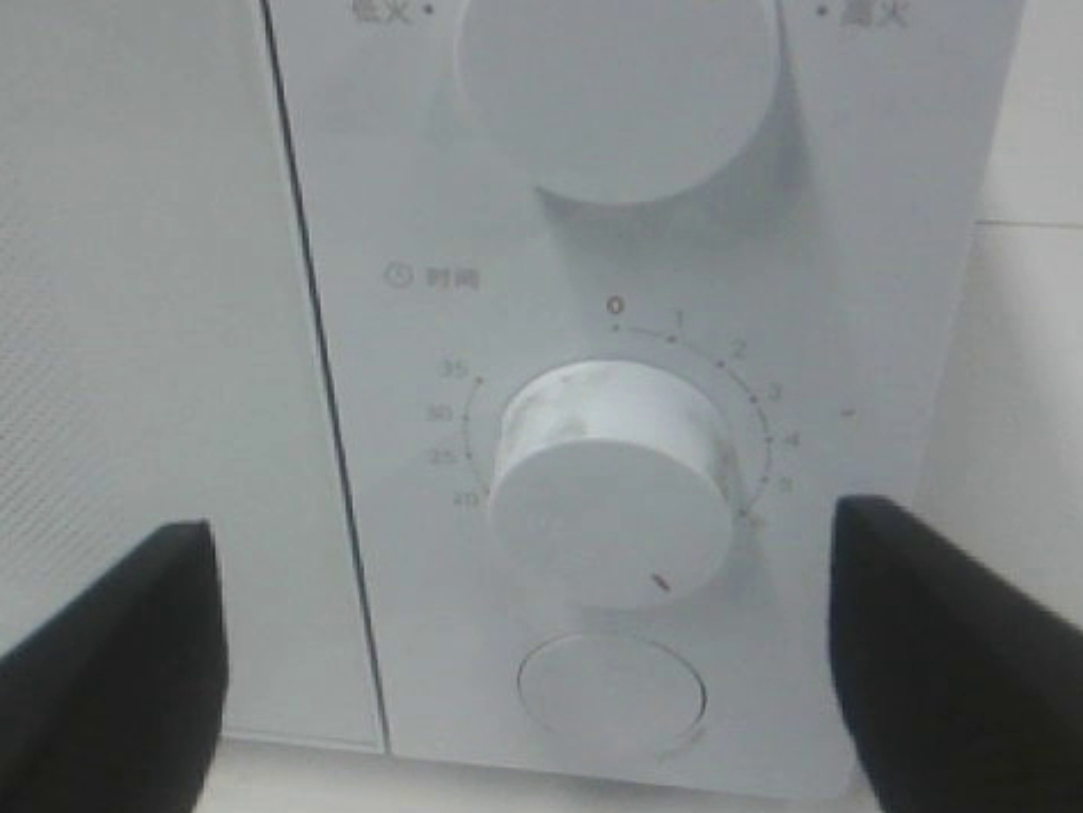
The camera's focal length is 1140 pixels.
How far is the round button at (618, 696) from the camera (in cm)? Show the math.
Actual span ≈ 3.6 cm
Edge pixels: (520, 696), (704, 696)
Span in the image = 704 − 520 = 184 px
Distance from the camera = focal length × actual span ÷ span in the image = 1140 × 3.6 ÷ 184 = 22.3 cm
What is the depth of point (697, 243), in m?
0.160
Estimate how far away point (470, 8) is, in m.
0.128
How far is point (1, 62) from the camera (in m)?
0.161
